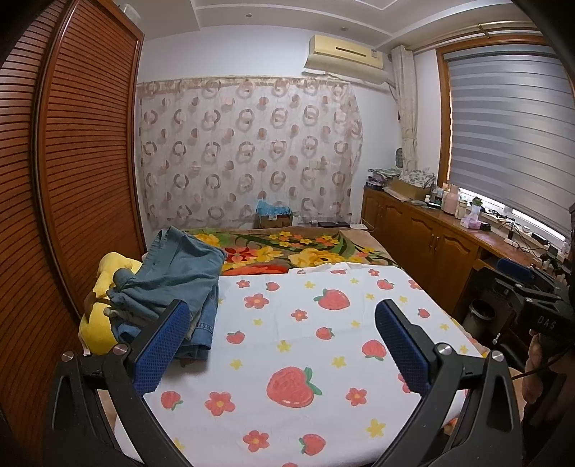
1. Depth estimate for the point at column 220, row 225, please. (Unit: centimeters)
224 centimeters
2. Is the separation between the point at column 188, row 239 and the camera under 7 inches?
Nope
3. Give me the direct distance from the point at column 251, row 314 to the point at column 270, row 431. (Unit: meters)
0.25 meters
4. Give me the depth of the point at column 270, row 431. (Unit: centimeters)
21 centimeters
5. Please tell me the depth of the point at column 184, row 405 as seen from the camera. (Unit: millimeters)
232 millimeters
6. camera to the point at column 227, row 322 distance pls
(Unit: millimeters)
408 millimeters
